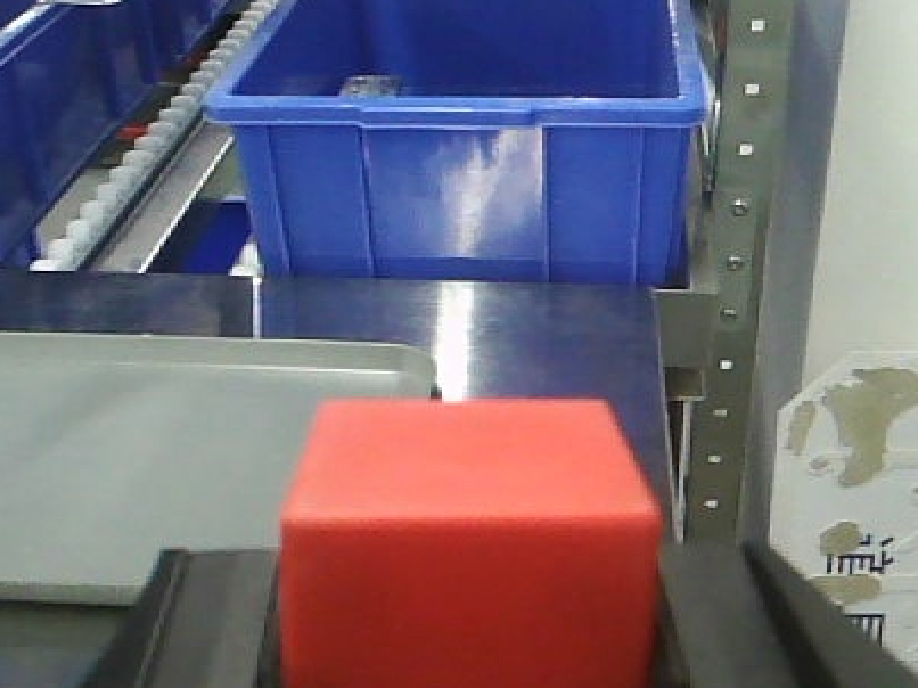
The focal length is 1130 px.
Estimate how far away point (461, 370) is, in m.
0.69
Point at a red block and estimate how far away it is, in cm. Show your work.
Location: (470, 547)
Edges: (281, 621), (652, 621)
Size in the image = 652 - 281 = 371 px
Actual size ~ 3.3 cm
Depth = focal length * actual size / size in the image = 1130 * 3.3 / 371 = 10.1 cm
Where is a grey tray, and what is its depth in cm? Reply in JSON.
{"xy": [30, 468], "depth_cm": 60.0}
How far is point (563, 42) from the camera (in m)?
1.15
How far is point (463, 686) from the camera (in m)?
0.10
